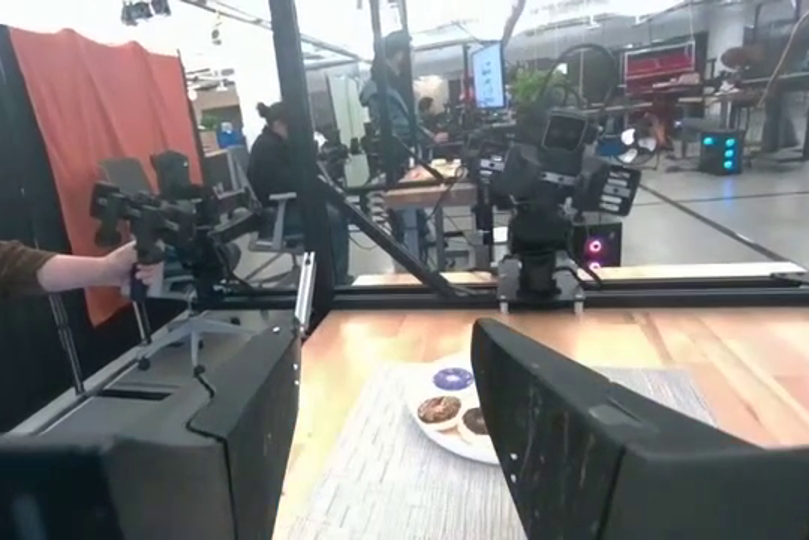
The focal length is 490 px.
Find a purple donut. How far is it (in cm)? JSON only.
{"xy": [453, 377], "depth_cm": 56.5}
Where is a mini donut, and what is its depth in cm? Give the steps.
Pixel: (436, 413)
Endpoints: (417, 413), (457, 413)
Size in the image = 457 - 417 = 40 px
Real size ~ 4.1 cm
Distance = focal length * real size / size in the image = 490 * 4.1 / 40 = 50.2 cm
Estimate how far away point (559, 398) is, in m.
0.071
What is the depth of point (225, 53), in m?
3.953
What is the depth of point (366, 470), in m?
0.466
